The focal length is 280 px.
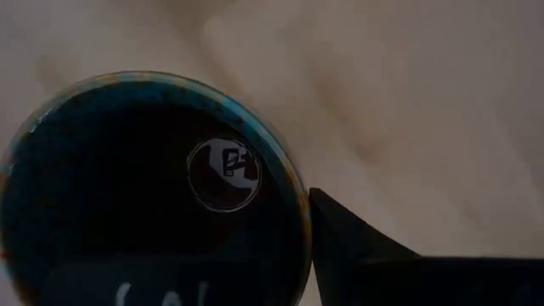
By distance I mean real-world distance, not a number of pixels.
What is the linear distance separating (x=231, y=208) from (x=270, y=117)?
0.075 m

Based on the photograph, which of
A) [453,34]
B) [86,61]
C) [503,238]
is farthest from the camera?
[86,61]

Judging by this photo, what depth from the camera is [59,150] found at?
0.094 metres

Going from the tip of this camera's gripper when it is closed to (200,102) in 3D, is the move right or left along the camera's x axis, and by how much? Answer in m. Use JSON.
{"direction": "left", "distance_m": 0.033}

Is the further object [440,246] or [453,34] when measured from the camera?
[440,246]

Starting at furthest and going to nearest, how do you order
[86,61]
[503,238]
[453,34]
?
1. [86,61]
2. [503,238]
3. [453,34]

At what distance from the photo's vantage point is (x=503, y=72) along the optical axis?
0.179 meters

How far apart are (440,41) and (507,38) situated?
0.040 meters

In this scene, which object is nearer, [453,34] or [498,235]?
[453,34]

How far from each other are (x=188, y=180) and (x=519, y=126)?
221mm

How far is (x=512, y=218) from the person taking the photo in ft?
0.641

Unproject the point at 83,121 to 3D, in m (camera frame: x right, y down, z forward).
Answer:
(-0.066, -0.012, 0.095)

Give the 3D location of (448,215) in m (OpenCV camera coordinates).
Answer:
(0.129, 0.044, 0.202)

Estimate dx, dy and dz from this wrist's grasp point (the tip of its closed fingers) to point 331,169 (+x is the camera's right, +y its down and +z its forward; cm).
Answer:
(3.4, -0.9, 9.9)

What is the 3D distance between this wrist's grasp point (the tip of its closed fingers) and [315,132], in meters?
0.104

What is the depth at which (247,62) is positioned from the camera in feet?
0.661

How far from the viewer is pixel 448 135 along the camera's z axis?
191 millimetres

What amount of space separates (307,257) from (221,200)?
0.318 feet

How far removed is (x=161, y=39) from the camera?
8.17 inches

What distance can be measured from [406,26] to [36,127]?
20.4 cm

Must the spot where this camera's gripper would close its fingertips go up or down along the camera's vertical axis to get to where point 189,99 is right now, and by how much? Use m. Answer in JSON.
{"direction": "up", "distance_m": 0.037}

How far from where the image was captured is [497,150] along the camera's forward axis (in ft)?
0.617

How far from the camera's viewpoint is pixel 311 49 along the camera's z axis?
0.193 meters

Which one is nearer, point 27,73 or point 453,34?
point 453,34

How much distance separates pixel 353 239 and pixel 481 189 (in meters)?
0.183

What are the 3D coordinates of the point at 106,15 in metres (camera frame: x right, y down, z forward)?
(-0.129, -0.108, 0.210)

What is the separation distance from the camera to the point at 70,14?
215 mm
